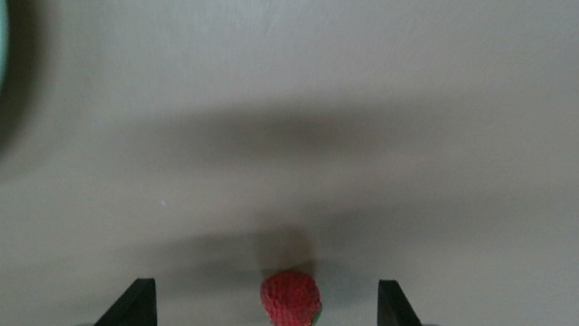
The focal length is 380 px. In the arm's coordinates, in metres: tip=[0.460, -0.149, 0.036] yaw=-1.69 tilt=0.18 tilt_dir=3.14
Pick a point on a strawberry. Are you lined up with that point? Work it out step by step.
Strawberry: pixel (289, 294)
Going straight down, the gripper lands at: (270, 238)
Gap right in the picture ~ 0.010 m
Gap up in the picture ~ -0.022 m
Picture right, in the arm's axes = (cos(yaw), sin(yaw)) = (cos(-1.69), sin(-1.69)) = (-0.119, -0.993)
Picture up, in the arm's axes = (-sin(yaw), cos(yaw)) = (0.993, -0.119)
Move = gap right * picture right + gap up * picture up = 0.010 * (-0.119, -0.993) + (-0.022) * (0.993, -0.119) = (-0.023, -0.007) m
New position = tip + move = (0.460, -0.149) + (-0.023, -0.007) = (0.437, -0.156) m
Length of the move = sqrt((-0.023)**2 + (-0.007)**2) = 0.024 m
Lined up (within 0.02 m)? 0.024 >= 0.02, so no
